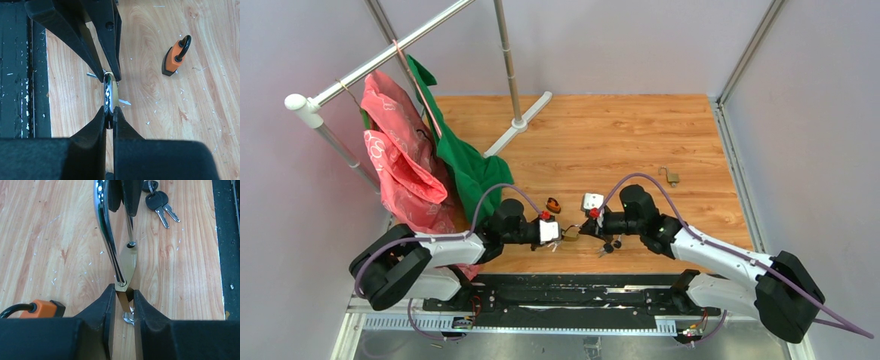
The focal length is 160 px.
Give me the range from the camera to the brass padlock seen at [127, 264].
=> 144 mm
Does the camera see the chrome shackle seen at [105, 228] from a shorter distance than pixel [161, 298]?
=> yes
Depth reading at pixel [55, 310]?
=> 197 mm
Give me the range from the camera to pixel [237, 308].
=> 172 mm
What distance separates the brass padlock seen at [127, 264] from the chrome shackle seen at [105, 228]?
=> 65 mm
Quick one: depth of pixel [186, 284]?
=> 182 mm
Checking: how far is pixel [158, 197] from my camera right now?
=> 213 mm
